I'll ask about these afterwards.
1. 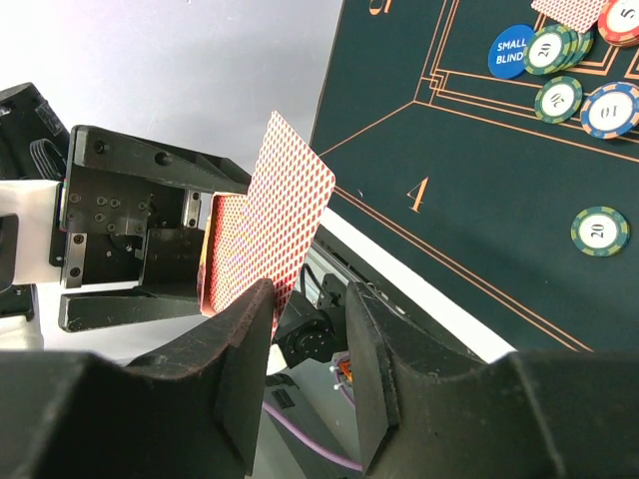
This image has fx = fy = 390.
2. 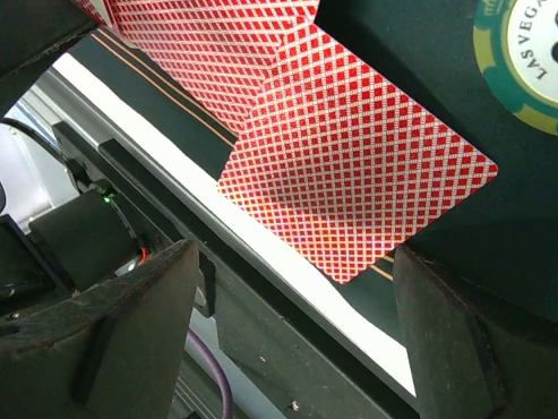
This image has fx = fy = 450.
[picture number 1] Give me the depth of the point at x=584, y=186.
around 32.5cm
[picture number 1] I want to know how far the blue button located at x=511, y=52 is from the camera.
around 37.2cm
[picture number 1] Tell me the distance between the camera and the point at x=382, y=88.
around 53.0cm
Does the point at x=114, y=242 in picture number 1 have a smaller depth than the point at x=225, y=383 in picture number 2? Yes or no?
yes
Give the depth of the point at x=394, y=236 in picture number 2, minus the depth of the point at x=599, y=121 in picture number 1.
-16.1cm
